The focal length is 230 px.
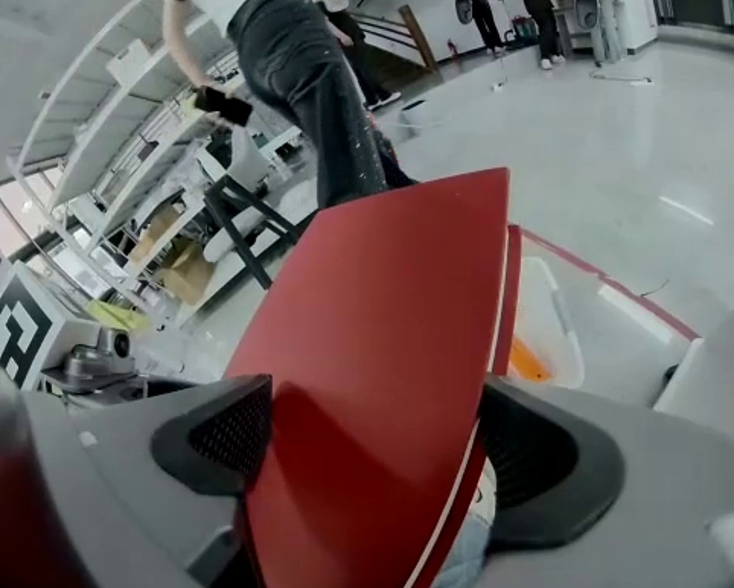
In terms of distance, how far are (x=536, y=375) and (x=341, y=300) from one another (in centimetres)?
45.4

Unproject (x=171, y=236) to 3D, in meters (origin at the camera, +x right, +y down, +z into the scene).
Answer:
(-1.208, -0.317, 1.150)

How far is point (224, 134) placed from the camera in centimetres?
115.9

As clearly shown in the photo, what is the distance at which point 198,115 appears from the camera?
832mm

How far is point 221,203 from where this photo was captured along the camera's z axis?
700mm

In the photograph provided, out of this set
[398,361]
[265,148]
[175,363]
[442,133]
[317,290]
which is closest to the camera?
[398,361]

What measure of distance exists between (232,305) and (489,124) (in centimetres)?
225.0

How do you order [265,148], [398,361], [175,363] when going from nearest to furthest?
[398,361]
[265,148]
[175,363]

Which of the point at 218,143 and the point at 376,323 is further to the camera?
the point at 218,143

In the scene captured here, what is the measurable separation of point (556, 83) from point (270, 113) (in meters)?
2.425

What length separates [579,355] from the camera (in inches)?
10.40

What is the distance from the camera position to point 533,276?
40.8cm

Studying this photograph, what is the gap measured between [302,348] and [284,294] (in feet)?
0.118

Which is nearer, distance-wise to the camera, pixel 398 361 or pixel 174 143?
pixel 398 361

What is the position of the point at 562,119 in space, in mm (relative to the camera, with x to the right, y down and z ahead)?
(1178, -1004, 881)

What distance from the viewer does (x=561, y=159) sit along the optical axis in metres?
0.741

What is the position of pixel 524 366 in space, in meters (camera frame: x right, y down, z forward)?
(0.307, 0.150, 0.399)

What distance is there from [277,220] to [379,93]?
238.3cm

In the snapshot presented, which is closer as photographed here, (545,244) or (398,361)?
(398,361)

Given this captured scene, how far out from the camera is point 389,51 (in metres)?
2.980

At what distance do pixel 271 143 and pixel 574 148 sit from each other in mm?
1576

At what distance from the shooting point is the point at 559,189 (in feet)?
2.205

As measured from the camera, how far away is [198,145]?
1.001 m
